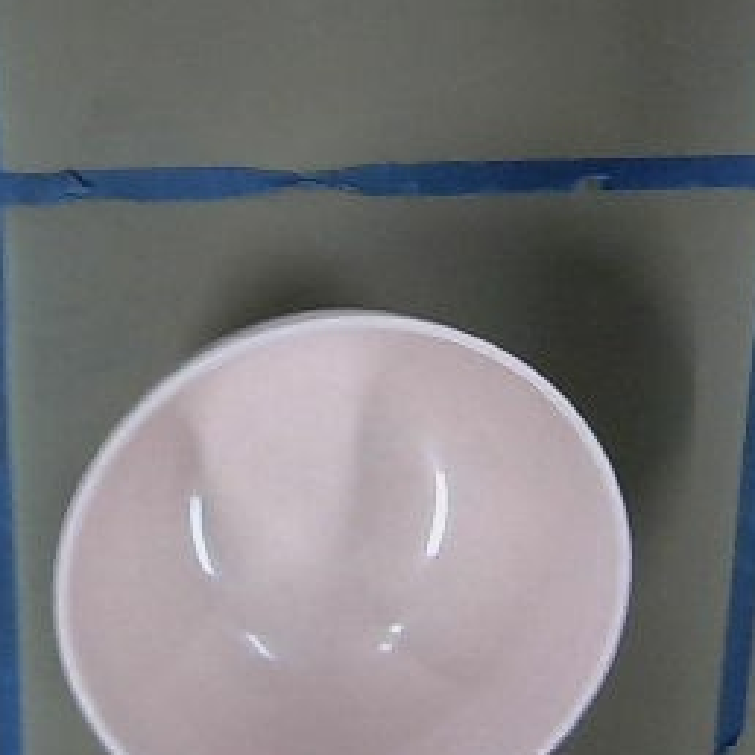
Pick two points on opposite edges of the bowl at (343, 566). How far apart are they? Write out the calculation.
True size ~ 14.5 cm
Edges: (57, 580), (627, 580)
Size in the image = 627 - 57 = 570 px
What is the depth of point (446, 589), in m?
0.387
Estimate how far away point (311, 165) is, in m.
0.367
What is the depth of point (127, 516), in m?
0.380
